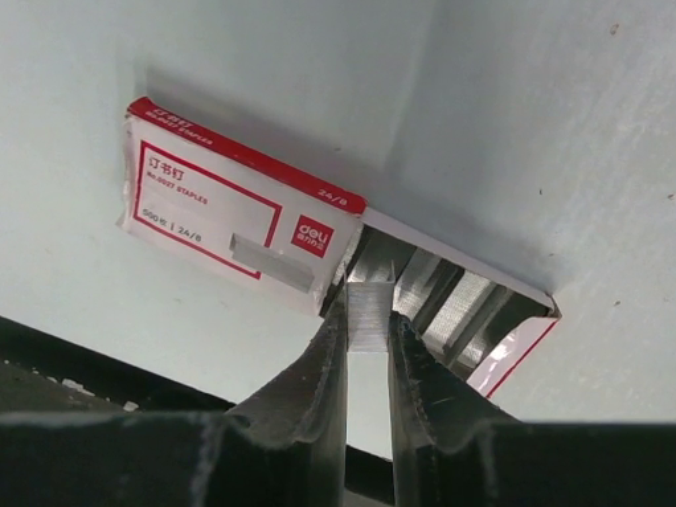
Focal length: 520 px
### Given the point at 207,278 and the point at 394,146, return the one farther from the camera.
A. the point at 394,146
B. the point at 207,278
B

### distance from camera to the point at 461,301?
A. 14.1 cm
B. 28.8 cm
A

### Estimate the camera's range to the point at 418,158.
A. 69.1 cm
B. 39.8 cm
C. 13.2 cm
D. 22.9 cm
C

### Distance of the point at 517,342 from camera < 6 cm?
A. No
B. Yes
A

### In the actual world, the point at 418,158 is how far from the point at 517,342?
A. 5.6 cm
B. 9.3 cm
A

